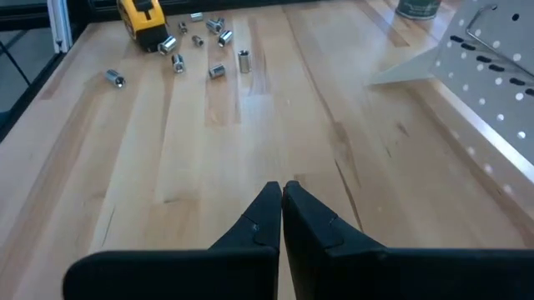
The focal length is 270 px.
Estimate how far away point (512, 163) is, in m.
0.255
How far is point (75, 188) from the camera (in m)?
0.258
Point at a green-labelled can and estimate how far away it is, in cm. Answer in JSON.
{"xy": [410, 12], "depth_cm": 46.1}
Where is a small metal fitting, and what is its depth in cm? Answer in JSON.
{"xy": [115, 78], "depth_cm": 36.4}
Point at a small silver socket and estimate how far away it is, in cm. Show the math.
Pixel: (165, 47)
Endpoints: (159, 52), (175, 40)
Apparent size = √((175 - 159)² + (52 - 40)²) = 20 px
True size ≈ 3.1 cm
Depth = focal length × true size / apparent size = 270 × 3.1 / 20 = 41.9 cm
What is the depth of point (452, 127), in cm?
29.0
